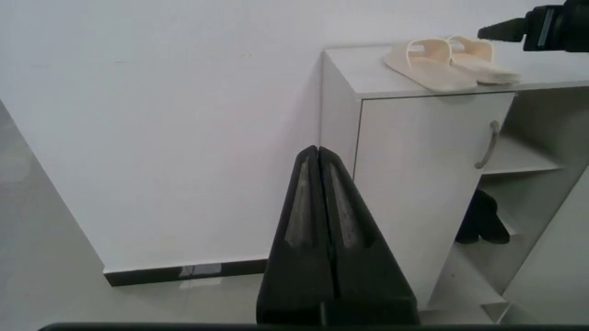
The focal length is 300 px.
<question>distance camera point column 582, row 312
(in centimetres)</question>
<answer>60.1 centimetres</answer>
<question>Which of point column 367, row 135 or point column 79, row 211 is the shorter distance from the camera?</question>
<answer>point column 367, row 135</answer>
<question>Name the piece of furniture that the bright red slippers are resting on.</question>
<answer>A cabinet, but the slippers are cream, not red.</answer>
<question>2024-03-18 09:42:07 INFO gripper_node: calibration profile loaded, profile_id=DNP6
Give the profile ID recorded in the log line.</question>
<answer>DNP6</answer>
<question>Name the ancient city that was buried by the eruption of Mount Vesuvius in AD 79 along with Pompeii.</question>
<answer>Herculaneum was buried along with Pompeii by the eruption of Mount Vesuvius.</answer>
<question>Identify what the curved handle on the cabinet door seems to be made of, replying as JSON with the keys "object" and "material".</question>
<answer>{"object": "cabinet door handle", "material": "metal"}</answer>
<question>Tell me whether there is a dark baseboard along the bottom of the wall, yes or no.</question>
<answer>Yes, there is.</answer>
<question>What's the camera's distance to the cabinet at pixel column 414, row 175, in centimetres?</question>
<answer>46.8 centimetres</answer>
